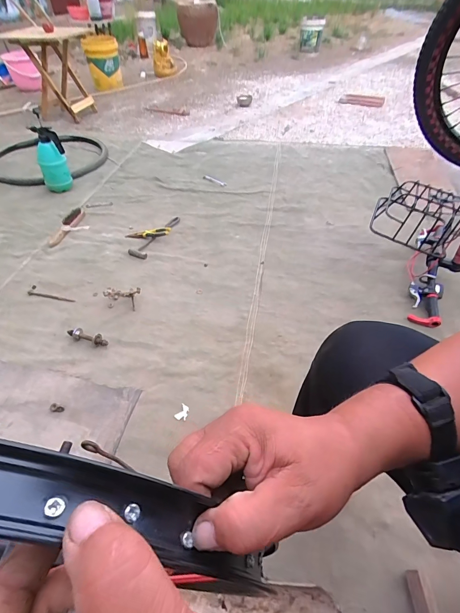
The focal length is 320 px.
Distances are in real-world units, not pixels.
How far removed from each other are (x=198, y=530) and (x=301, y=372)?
71.5 centimetres

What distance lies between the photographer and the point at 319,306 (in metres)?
1.007

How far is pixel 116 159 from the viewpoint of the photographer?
1.798 m

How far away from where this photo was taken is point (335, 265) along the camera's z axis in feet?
3.769

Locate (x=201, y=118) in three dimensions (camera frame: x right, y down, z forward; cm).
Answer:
(-21.4, -139.5, 235.0)

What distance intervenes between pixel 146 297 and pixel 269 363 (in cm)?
46.7

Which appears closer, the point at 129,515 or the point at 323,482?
the point at 129,515

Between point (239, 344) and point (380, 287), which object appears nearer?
point (239, 344)

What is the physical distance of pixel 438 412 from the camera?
221mm

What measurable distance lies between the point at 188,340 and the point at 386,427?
2.490 ft

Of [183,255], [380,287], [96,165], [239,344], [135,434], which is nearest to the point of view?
[135,434]

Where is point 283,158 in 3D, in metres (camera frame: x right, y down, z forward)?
(0.294, -0.816, 1.739)

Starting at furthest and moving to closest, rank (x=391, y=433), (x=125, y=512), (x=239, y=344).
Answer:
1. (x=239, y=344)
2. (x=391, y=433)
3. (x=125, y=512)

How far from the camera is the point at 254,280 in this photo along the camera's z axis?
1102 millimetres

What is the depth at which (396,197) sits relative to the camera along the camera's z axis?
0.973m

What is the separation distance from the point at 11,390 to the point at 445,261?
1.325m

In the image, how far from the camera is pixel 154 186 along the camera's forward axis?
1.629 m

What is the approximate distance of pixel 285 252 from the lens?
3.945 feet

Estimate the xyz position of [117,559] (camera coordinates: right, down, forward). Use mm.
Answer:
(-37, 84, 105)

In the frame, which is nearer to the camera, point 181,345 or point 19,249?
point 181,345

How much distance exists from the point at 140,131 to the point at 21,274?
5.059ft

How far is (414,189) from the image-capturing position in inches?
37.54

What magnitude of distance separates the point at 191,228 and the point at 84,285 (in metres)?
0.491
